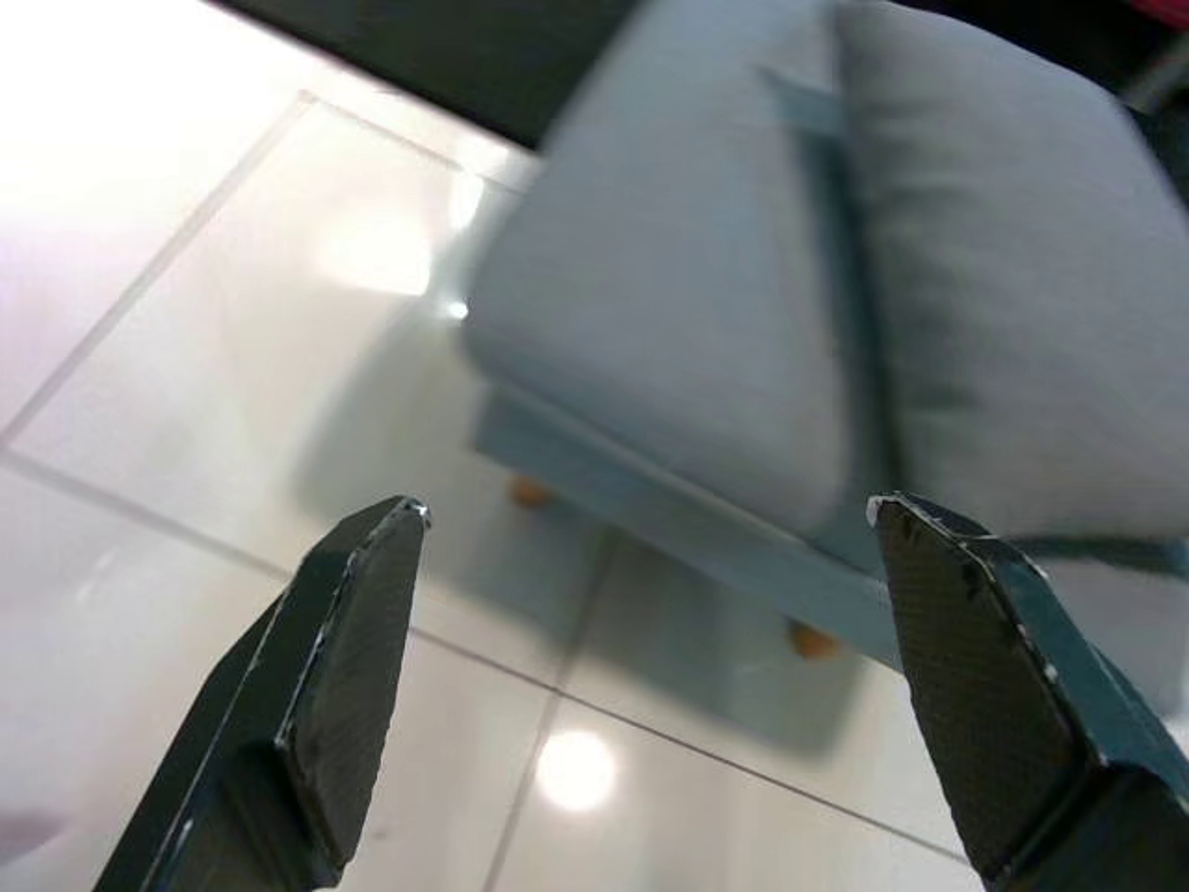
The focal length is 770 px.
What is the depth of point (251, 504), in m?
0.801
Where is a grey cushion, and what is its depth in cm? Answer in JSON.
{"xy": [1033, 376], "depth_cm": 44.0}
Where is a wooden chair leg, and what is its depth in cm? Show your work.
Pixel: (807, 645)
Endpoints: (790, 634), (832, 654)
Apparent size = sqrt((832 - 790)^2 + (654 - 634)^2) = 47 px
Real size: about 5.4 cm
Distance from the camera = focal length * real size / apparent size = 770 * 5.4 / 47 = 88.5 cm
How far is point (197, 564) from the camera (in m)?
0.764
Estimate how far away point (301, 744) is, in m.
0.070
